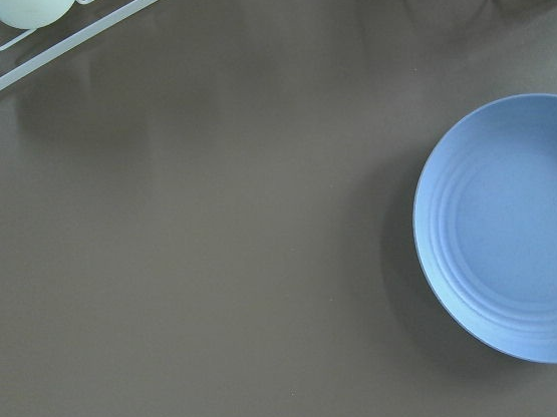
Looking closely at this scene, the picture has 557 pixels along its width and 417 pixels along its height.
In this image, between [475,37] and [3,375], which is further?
[475,37]

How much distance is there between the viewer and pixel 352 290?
406 millimetres

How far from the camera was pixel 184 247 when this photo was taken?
41.2 cm

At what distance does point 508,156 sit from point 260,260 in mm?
242

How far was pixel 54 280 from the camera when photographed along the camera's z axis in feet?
1.345

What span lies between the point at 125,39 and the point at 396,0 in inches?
10.12

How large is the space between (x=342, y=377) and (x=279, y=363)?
0.055 meters

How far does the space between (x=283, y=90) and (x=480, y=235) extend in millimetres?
219

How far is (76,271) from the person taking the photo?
41.1cm

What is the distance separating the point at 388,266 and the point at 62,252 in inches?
11.26

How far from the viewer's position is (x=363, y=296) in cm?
40.5

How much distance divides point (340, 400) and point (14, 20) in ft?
1.288

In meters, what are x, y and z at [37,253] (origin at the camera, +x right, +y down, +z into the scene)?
(-0.211, 0.039, 0.413)

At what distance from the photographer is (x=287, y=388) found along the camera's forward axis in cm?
39.6

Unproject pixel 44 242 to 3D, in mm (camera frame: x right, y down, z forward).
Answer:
(-205, 29, 414)

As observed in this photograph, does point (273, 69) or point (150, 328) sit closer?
point (150, 328)

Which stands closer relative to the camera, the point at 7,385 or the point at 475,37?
the point at 7,385

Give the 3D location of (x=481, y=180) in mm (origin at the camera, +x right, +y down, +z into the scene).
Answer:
(182, -25, 414)

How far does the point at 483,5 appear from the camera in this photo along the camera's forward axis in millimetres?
438

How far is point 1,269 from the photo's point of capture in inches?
16.21

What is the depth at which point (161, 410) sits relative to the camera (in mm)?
395
